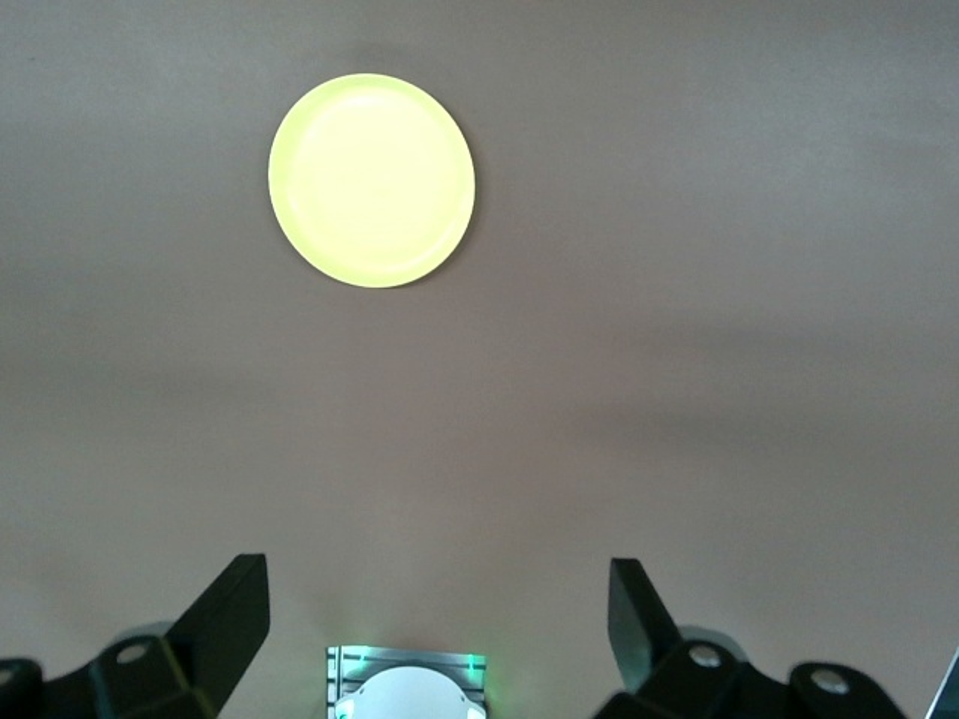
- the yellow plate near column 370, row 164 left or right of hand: left
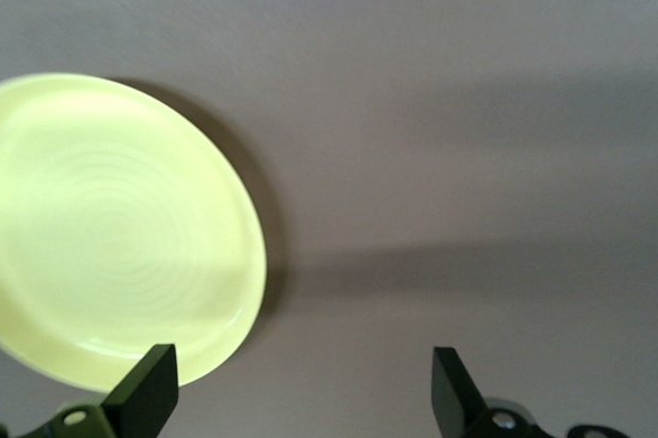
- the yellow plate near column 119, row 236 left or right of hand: left
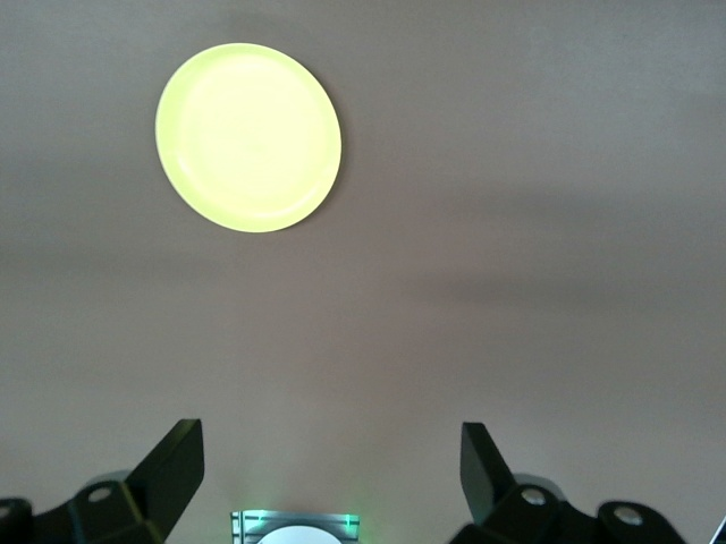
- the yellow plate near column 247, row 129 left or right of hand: left
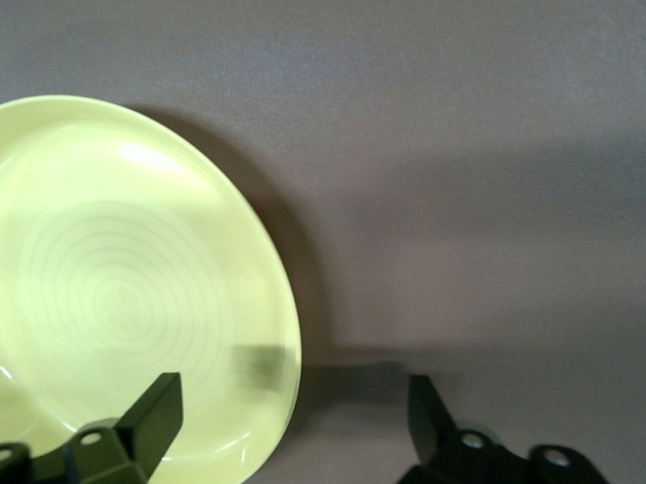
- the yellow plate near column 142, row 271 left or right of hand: left
